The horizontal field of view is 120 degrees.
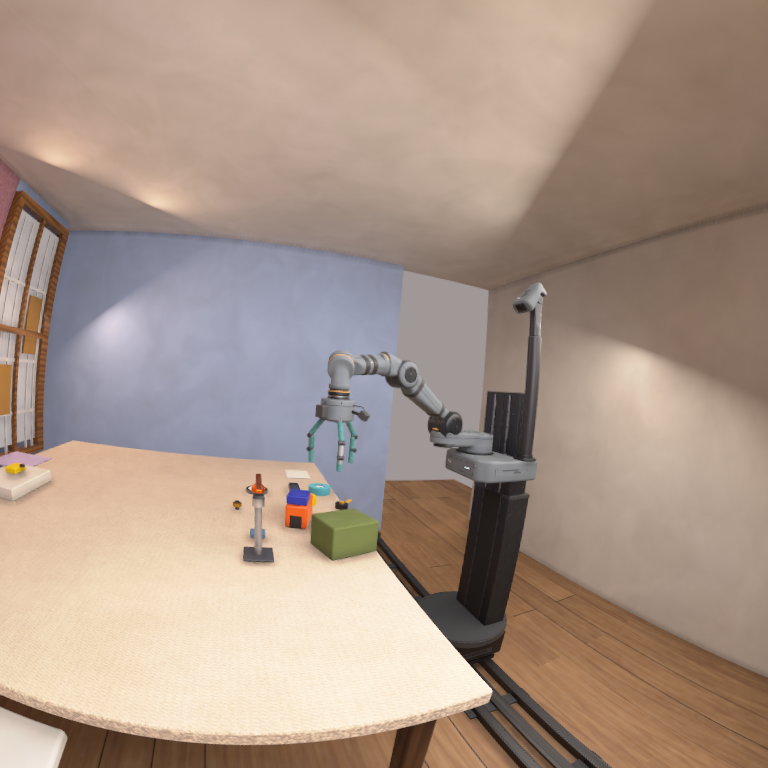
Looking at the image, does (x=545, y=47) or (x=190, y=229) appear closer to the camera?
(x=545, y=47)

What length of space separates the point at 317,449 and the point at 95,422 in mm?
1854

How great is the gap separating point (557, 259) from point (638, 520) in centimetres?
191.3

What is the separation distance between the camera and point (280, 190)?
1.86m

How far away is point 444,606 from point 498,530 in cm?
50.2

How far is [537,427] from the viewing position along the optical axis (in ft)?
8.95

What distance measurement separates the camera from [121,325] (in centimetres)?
232.8

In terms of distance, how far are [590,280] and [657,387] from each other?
3.084 ft

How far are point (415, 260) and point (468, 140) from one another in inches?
64.04

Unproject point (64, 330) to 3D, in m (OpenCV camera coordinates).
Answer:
(-2.563, -0.429, 2.145)

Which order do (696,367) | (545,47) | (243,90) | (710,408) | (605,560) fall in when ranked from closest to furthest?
(545,47) → (243,90) → (710,408) → (696,367) → (605,560)

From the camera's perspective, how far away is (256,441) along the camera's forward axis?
271.0cm

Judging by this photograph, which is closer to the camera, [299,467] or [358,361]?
[358,361]

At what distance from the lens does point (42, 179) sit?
1300 millimetres

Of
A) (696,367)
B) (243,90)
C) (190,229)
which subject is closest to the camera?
(243,90)

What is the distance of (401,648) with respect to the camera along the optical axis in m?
0.61

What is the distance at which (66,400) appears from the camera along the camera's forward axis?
2165 millimetres

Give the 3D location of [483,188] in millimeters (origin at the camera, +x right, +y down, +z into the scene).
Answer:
(519, -1020, 1687)

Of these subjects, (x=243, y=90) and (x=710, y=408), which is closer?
(x=243, y=90)

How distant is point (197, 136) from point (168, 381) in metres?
1.82

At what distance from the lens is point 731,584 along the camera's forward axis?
1.05 metres

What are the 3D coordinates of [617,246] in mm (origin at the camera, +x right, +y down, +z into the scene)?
(1568, -923, 2006)

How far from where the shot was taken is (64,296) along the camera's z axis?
213.1cm
